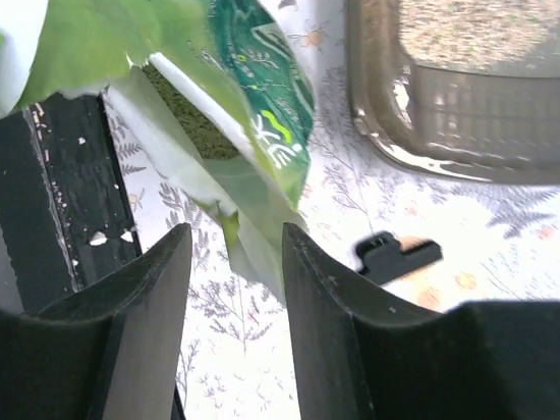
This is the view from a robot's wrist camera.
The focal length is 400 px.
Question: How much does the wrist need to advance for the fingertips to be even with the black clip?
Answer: 0.087 m

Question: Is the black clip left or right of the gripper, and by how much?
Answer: right: 0.127 m

